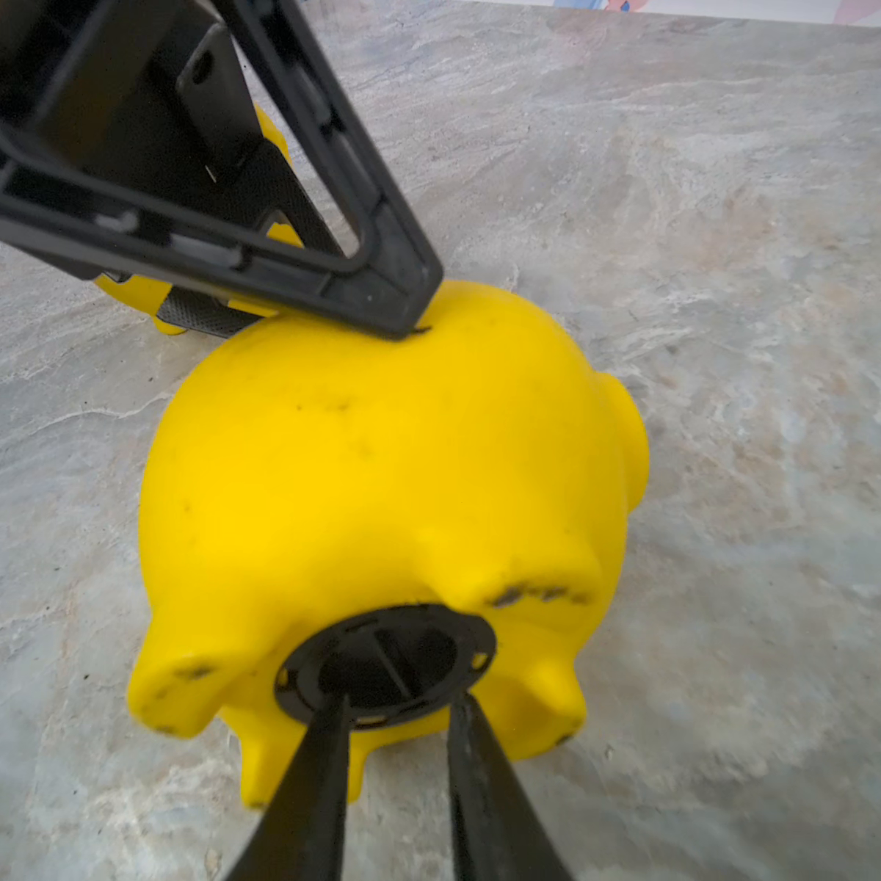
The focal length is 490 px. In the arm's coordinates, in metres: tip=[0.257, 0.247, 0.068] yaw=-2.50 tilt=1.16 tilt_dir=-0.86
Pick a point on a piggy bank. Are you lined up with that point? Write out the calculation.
Piggy bank: at (388, 497)
Going straight down, the gripper lands at: (413, 732)
Offset right in the picture ~ 0.003 m
Offset up in the picture ~ 0.021 m
Picture right, in the arm's axes = (cos(yaw), sin(yaw)) = (cos(-2.50), sin(-2.50)) = (-0.801, -0.598)
Picture up, in the arm's axes = (-sin(yaw), cos(yaw)) = (0.598, -0.801)
Move = offset right * picture right + offset up * picture up = 0.003 * (-0.801, -0.598) + 0.021 * (0.598, -0.801) = (0.010, -0.019) m
Goal = tip + move = (0.257, 0.247) + (0.010, -0.019) = (0.267, 0.228) m
Distance to move = sqrt(0.010**2 + (-0.019)**2) = 0.021 m
Lined up (within 0.02 m)? 0.021 >= 0.02, so no
